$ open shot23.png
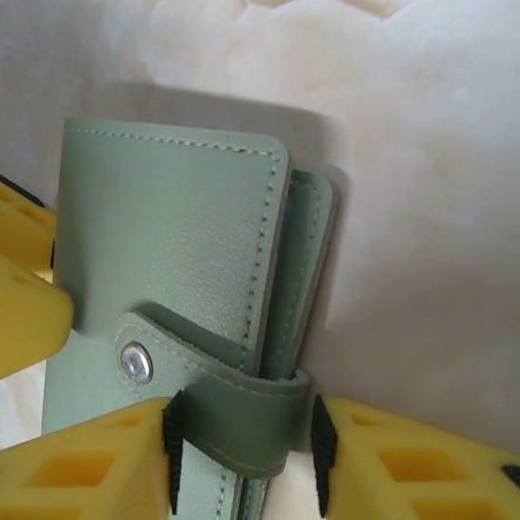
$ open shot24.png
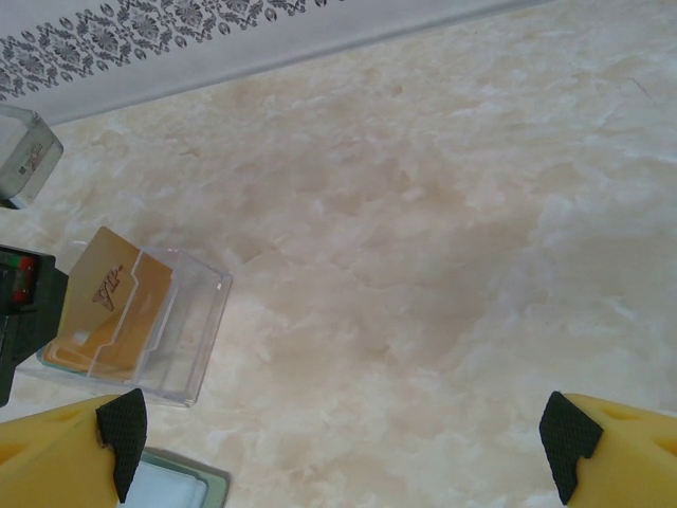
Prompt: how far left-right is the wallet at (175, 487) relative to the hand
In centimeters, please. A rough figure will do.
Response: Left by 11 cm.

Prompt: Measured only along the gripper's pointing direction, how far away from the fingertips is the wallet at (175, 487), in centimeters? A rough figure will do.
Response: Around 11 cm.

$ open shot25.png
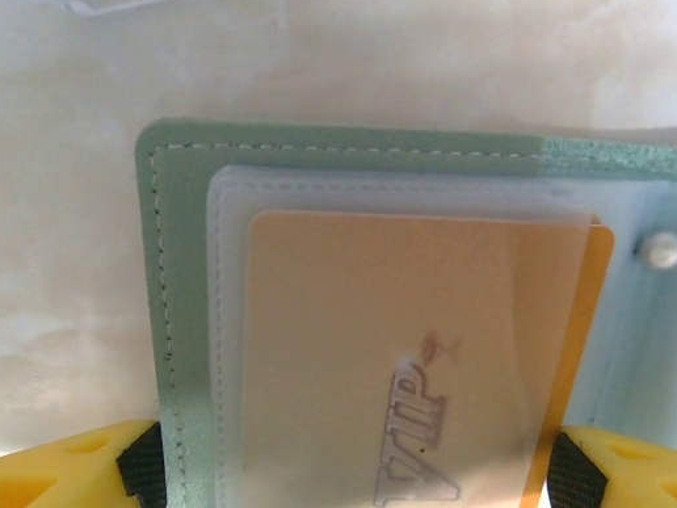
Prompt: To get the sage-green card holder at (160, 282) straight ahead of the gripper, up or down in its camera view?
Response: Up.

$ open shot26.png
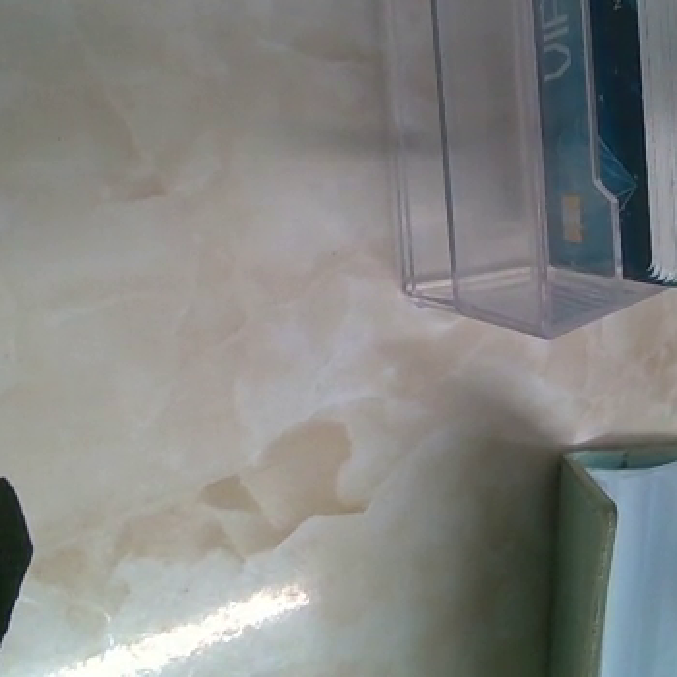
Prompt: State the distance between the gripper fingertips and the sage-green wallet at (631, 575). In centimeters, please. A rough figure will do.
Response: Around 19 cm.

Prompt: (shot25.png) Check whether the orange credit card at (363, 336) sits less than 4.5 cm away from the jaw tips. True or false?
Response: True.

